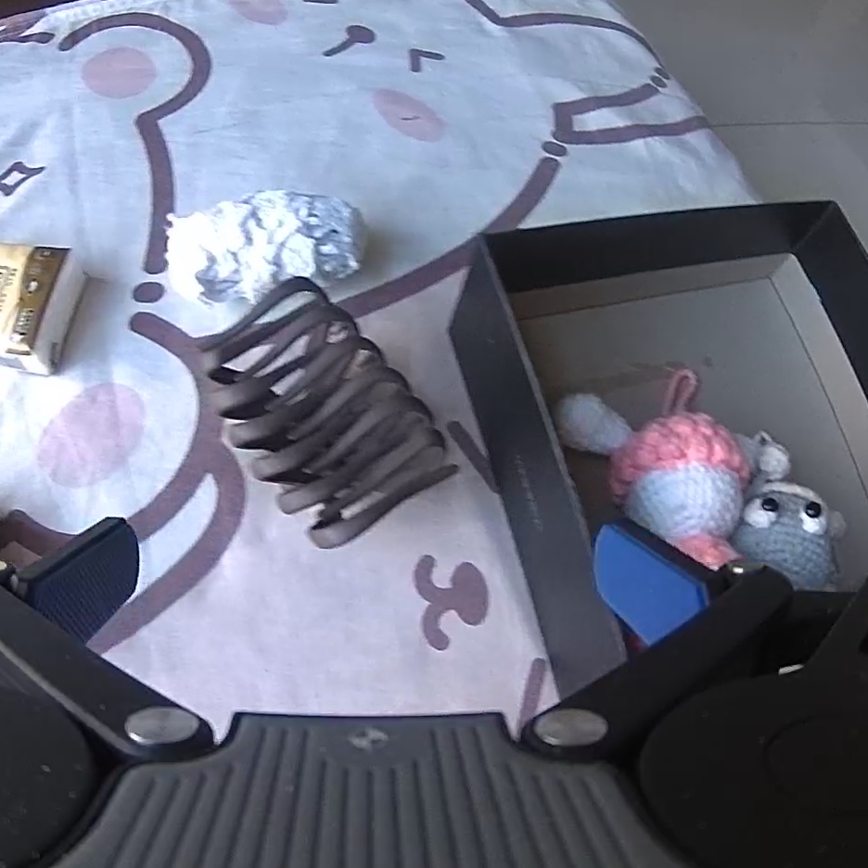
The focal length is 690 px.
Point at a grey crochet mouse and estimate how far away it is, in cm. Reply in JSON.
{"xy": [787, 521], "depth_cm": 21.9}
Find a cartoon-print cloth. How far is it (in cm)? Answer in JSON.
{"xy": [277, 75], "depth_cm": 37.6}
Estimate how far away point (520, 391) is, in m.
0.229
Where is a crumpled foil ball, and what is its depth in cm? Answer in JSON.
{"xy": [268, 244], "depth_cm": 27.1}
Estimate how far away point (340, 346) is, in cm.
24.7
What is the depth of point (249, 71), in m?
0.376
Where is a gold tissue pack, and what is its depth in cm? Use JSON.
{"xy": [0, 305], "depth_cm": 26.6}
